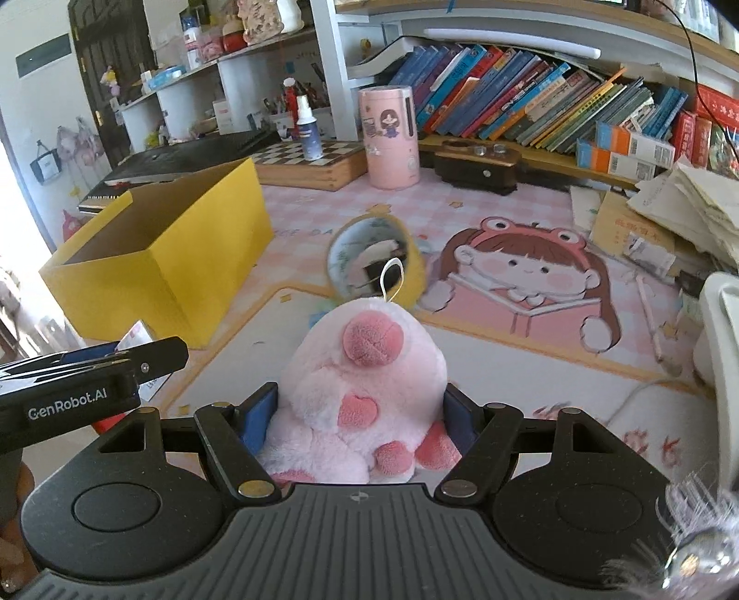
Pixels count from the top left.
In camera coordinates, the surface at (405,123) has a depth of 45.5cm.
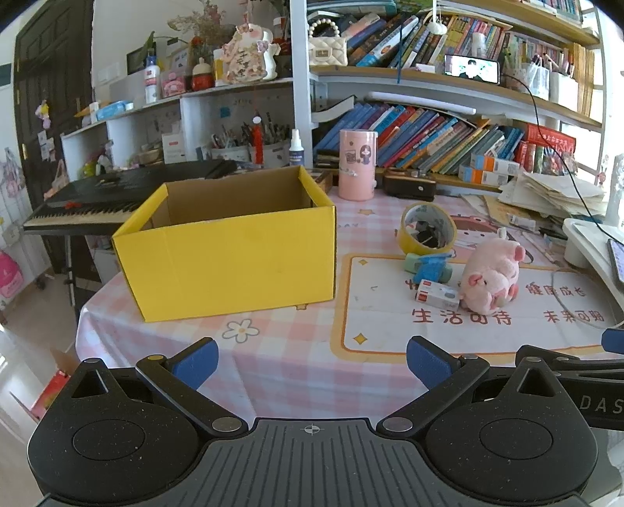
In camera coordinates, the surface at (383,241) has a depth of 47.8cm.
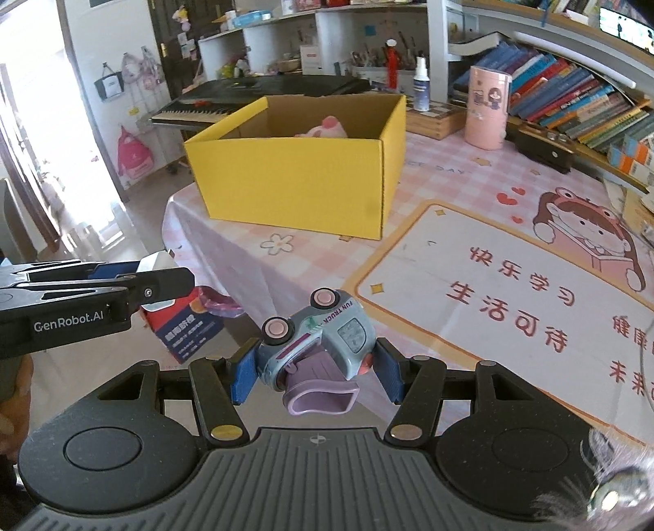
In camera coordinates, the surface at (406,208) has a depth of 37.3cm.
